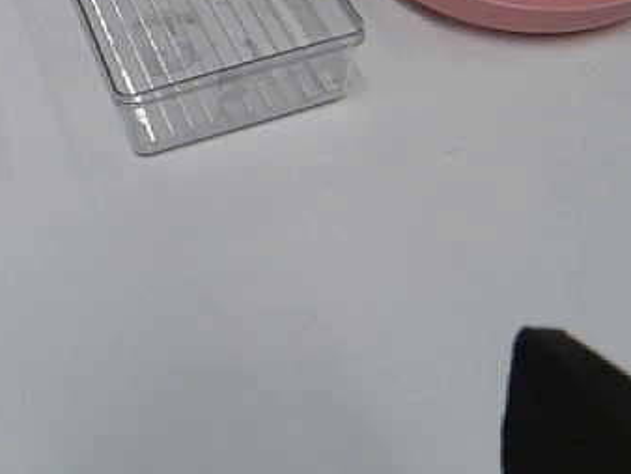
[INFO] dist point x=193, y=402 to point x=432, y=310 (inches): 4.5
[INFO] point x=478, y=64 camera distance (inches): 20.4
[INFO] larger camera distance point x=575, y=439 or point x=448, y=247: point x=448, y=247
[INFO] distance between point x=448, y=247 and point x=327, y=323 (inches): 2.8
